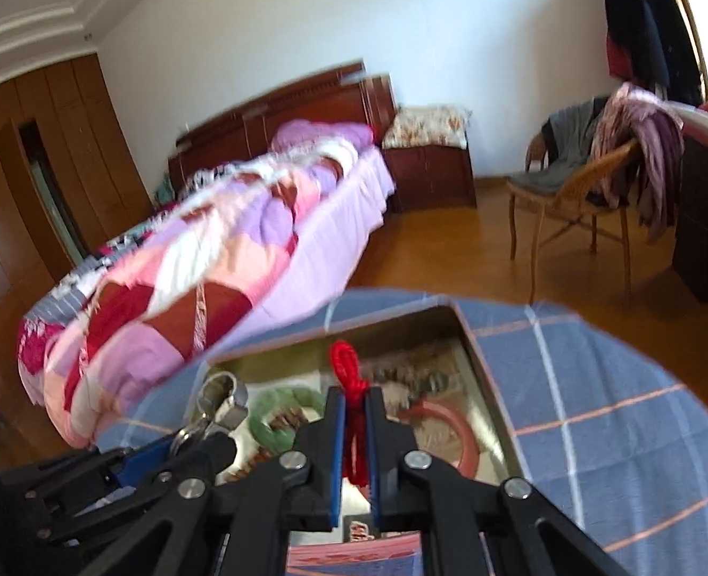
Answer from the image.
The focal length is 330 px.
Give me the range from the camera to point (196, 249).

0.78 m

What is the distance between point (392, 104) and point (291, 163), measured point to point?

0.86 m

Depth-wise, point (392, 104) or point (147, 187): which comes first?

point (392, 104)

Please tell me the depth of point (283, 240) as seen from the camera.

0.86 m

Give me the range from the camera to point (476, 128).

1.94 m

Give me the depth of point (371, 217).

1.58 m

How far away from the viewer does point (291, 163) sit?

1.46 m

